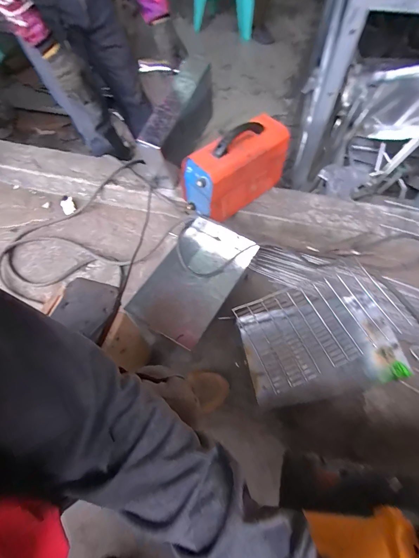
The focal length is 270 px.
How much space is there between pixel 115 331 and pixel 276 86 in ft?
7.146

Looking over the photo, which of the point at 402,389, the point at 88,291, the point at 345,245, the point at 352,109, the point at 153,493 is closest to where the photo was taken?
the point at 153,493

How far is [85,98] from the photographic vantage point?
33.23 inches

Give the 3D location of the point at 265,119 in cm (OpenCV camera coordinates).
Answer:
(17.1, -49.1, 83.5)

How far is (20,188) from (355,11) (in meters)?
1.306

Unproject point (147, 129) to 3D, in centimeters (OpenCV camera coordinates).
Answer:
(-19.0, -45.5, 82.6)

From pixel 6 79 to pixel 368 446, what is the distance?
10.120ft

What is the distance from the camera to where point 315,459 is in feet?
1.169

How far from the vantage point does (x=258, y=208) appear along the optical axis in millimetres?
981

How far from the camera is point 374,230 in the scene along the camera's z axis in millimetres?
879

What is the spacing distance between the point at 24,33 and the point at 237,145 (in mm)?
619

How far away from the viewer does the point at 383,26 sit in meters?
1.330

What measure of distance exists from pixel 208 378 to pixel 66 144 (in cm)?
177.2

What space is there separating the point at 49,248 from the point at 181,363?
2.229 ft

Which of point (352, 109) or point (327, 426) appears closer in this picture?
point (327, 426)

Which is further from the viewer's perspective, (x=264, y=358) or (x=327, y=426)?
(x=327, y=426)

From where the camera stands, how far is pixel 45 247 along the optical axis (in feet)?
3.375

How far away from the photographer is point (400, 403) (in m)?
0.736

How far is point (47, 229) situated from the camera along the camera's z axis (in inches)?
42.14

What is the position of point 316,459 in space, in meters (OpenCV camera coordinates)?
(0.140, 0.237, 0.356)

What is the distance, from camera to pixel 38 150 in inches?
43.36

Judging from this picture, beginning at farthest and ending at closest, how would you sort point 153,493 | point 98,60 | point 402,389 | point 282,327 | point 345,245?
point 98,60 → point 345,245 → point 402,389 → point 282,327 → point 153,493

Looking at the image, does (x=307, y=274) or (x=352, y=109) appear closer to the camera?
(x=307, y=274)
